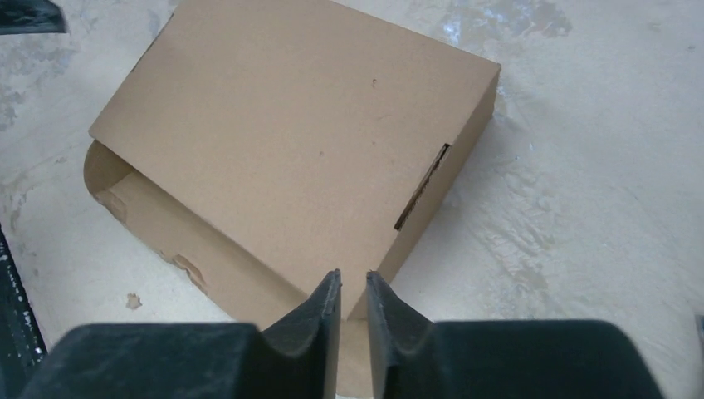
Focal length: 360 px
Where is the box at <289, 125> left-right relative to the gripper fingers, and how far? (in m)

0.045 metres to the left.

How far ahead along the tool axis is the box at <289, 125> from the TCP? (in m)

0.124 metres.

